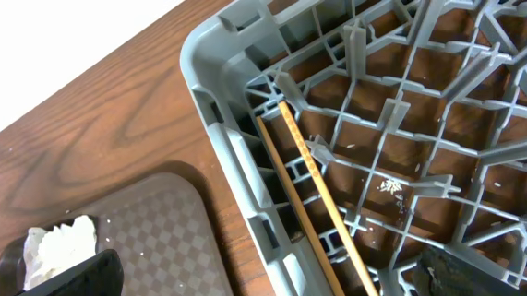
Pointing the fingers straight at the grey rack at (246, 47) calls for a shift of 1.5 centimetres left and 5.7 centimetres up.
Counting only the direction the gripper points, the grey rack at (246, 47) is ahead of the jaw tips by 18.4 centimetres.
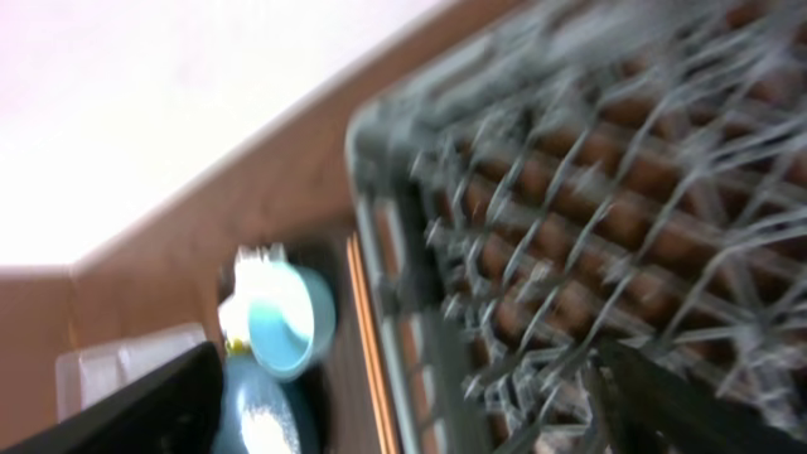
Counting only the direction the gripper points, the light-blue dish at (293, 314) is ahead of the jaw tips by 33.8 centimetres.
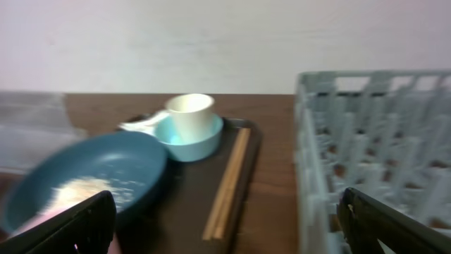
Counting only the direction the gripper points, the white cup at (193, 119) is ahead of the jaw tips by 25.6 centimetres.
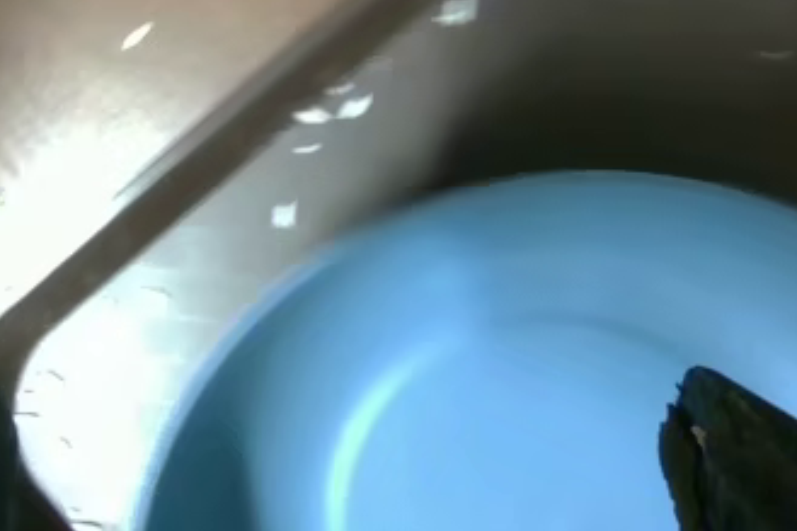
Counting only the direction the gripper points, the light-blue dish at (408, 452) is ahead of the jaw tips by 9.0 centimetres.
